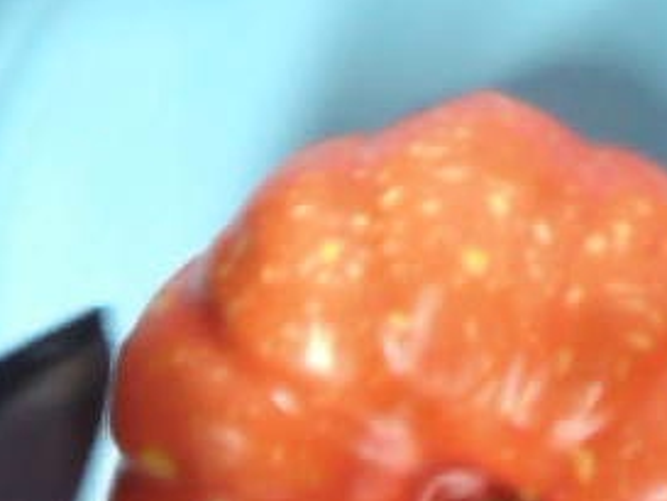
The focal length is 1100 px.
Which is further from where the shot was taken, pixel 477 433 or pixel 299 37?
pixel 299 37

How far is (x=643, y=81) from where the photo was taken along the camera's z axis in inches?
6.45

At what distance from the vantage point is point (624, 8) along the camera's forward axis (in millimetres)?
163

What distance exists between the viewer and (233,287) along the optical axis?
121 mm

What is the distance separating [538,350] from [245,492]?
0.033 meters

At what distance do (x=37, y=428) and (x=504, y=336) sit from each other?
48 millimetres

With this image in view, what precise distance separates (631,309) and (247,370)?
0.040m

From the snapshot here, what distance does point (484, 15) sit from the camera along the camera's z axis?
16.7 centimetres

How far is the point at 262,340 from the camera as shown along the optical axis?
11.8cm

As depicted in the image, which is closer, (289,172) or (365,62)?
(289,172)

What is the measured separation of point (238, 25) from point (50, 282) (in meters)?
0.049

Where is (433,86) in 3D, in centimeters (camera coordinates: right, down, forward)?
(1.5, -2.5, 17.0)

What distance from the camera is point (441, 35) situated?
16.9 cm

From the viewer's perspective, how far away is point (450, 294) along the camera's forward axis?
113 mm

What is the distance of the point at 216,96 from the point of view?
0.175 meters

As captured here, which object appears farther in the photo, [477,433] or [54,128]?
[54,128]

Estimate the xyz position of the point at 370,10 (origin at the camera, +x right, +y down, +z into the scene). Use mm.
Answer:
(5, -37, 170)
